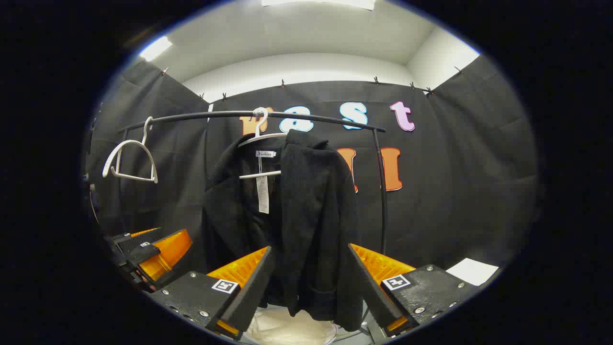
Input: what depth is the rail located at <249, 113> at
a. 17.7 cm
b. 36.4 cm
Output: b. 36.4 cm
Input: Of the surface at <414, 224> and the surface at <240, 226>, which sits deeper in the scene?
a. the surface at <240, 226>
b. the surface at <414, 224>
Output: b. the surface at <414, 224>
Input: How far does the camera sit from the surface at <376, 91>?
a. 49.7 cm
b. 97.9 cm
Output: b. 97.9 cm
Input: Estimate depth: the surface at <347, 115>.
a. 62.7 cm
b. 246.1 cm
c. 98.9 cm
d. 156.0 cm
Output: c. 98.9 cm
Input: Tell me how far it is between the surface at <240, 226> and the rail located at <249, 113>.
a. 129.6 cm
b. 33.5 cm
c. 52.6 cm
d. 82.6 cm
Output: b. 33.5 cm
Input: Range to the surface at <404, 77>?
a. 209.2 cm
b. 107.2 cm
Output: b. 107.2 cm
